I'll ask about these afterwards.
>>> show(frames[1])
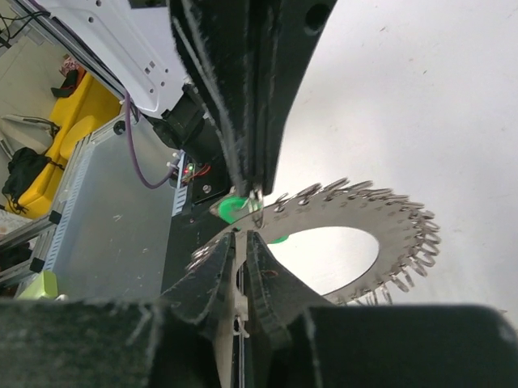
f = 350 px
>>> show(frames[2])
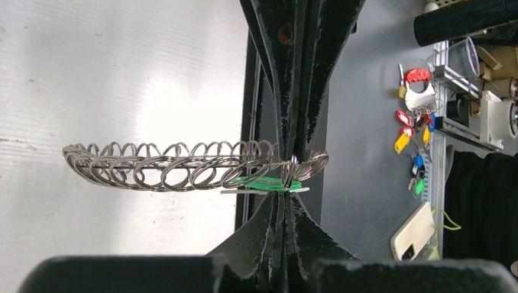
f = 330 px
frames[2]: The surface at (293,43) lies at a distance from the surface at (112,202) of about 0.280 m.
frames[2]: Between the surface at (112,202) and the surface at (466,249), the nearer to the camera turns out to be the surface at (112,202).
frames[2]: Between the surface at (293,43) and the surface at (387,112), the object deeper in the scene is the surface at (387,112).
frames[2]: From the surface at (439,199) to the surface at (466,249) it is 0.266 m.
